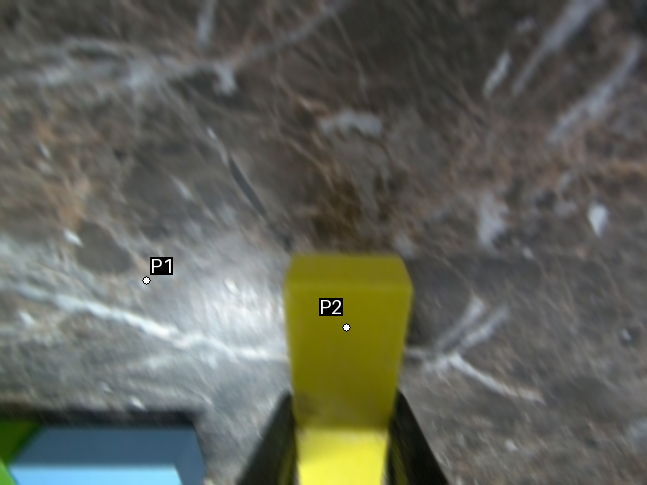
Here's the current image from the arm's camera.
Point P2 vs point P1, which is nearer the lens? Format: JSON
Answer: {"answer": "point P2"}
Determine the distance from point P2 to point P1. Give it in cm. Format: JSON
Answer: {"answer_cm": 6.6}
